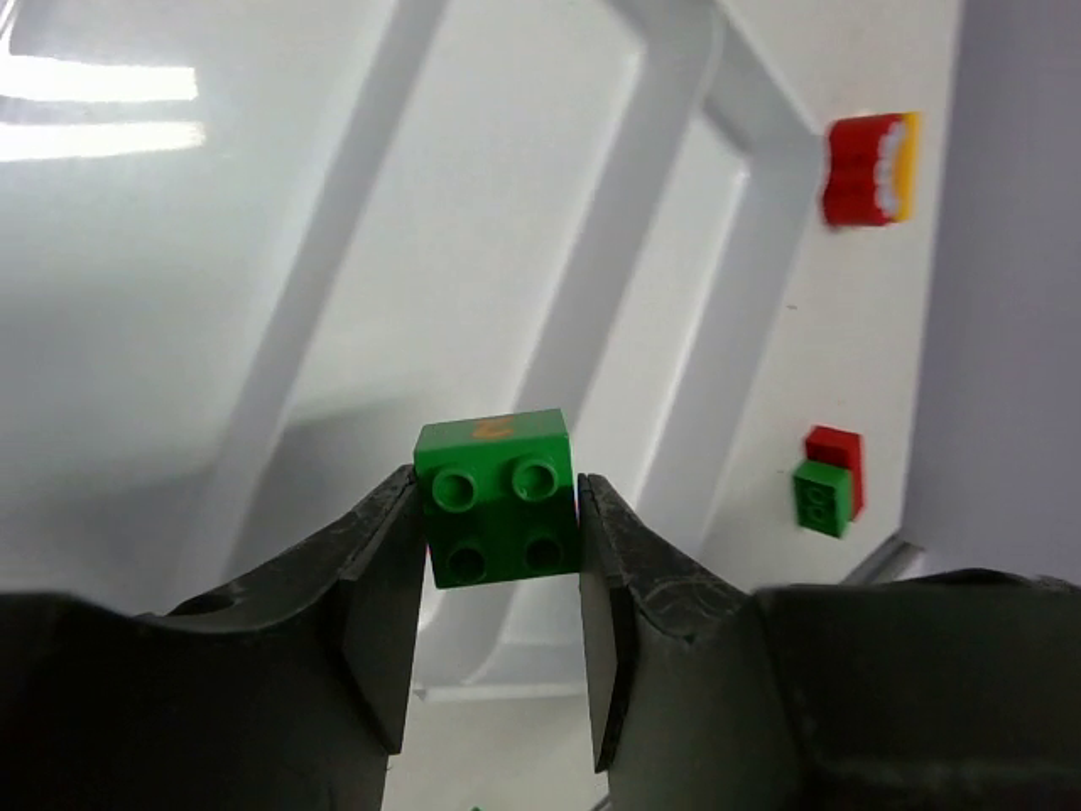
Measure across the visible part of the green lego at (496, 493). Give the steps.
Actual span ≈ 3.5 cm
Edges: (487, 417), (507, 580)
Apparent span = √((507 − 487)² + (580 − 417)²) = 164 px
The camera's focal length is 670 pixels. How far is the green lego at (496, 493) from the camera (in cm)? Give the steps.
Distance from the camera = focal length × actual span ÷ apparent span = 670 × 3.5 ÷ 164 = 14.3 cm
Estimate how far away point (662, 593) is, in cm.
7.9
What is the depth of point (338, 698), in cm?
7.9
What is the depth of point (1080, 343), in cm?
53.5
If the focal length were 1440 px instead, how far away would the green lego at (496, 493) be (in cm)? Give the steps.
Distance from the camera = focal length × actual span ÷ apparent span = 1440 × 3.5 ÷ 164 = 30.7 cm
